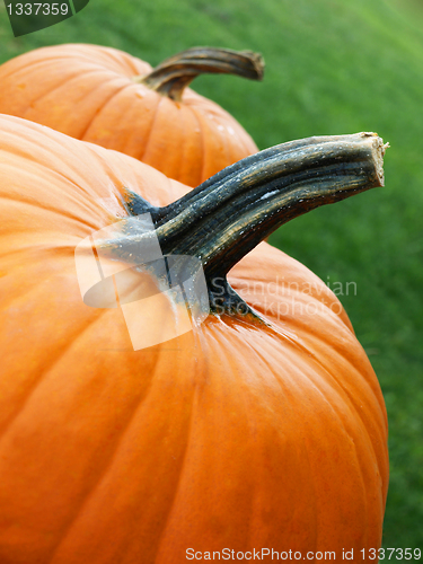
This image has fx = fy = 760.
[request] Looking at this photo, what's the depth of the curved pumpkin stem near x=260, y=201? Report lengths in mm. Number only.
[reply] 441
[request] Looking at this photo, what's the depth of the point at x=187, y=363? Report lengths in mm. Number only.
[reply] 401
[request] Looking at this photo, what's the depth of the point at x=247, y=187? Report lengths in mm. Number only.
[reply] 439
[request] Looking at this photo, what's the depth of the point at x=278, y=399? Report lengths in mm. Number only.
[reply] 415
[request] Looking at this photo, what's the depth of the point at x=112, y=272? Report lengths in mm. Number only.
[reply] 414
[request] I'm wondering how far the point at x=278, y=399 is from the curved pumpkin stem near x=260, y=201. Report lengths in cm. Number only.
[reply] 11.4
